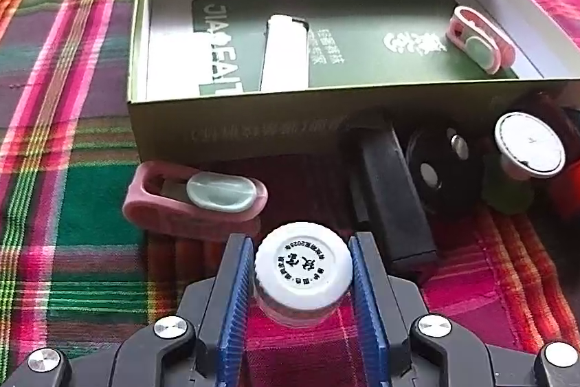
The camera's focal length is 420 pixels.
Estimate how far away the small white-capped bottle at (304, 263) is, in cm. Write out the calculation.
Real size ≈ 2.9 cm
Edge pixels: (304, 221), (304, 324)
Size in the image = 324 - 221 = 103 px
Depth = focal length × real size / size in the image = 420 × 2.9 / 103 = 11.8 cm
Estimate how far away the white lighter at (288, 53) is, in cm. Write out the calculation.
Real size ≈ 2.1 cm
Edge pixels: (264, 53), (308, 53)
Size in the image = 308 - 264 = 44 px
Depth = focal length × real size / size in the image = 420 × 2.1 / 44 = 20.0 cm
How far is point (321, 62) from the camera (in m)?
0.219
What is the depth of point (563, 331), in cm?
13.1
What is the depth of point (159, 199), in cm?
13.3
